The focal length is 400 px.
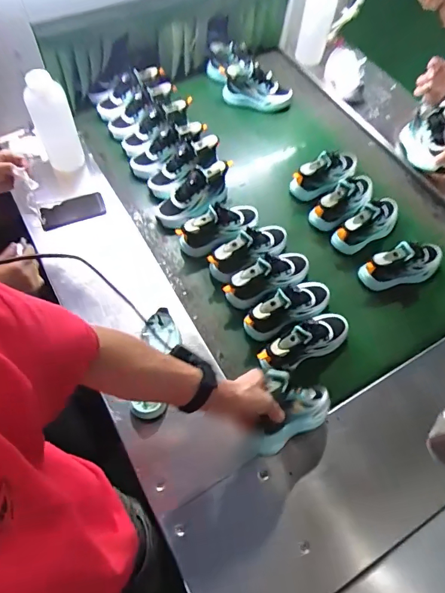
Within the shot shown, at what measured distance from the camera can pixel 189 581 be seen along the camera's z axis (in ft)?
2.238

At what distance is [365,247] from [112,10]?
93.3 cm

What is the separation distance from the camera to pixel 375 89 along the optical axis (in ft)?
4.167

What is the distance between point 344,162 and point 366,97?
0.326 metres

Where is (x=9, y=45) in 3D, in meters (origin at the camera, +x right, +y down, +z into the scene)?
(-0.529, -0.624, 0.983)

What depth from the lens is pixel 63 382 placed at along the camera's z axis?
13.99 inches

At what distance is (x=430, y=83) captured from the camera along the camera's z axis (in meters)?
1.214

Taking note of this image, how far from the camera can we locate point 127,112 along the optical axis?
1.196 m

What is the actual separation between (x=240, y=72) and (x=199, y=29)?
0.557ft

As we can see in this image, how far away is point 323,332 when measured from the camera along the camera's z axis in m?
0.862

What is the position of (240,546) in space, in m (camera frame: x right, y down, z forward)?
(0.030, 0.436, 0.713)

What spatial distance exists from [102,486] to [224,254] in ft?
1.771

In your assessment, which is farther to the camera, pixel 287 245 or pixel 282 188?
pixel 282 188

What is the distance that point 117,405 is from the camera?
0.821m

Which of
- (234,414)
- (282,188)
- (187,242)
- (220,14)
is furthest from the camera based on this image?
(282,188)

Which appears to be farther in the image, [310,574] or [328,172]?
[328,172]

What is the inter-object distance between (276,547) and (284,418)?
248 millimetres

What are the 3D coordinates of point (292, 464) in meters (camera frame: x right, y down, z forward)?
(0.132, 0.316, 0.768)

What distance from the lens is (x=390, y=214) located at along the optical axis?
1066 mm

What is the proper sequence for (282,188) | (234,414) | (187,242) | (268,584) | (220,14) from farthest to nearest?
(282,188) → (220,14) → (187,242) → (268,584) → (234,414)

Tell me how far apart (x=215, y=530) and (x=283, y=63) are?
1.364m

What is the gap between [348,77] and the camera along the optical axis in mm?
1281
